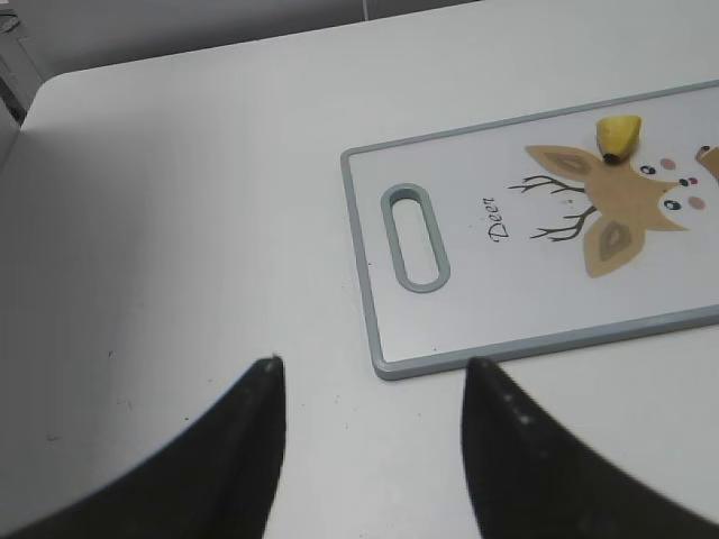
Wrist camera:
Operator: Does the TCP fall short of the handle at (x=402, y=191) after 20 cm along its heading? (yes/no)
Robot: yes
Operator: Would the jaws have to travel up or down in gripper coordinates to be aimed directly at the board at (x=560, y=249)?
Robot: In the end effector's frame, pointing straight at the board at (x=560, y=249) requires the gripper to move down.
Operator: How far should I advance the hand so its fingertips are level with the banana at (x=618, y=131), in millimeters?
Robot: 339 mm in the pointing direction.
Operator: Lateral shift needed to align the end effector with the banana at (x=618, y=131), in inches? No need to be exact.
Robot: About 8 in to the right.
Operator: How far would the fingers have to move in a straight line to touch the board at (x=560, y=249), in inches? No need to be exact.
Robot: About 12 in straight-line.
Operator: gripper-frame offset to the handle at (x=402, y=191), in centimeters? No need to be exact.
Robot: Move the gripper 3 cm to the right, 4 cm down and 34 cm forward.
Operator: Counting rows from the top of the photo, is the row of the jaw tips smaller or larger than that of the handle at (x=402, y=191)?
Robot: The row number is larger for the jaw tips.
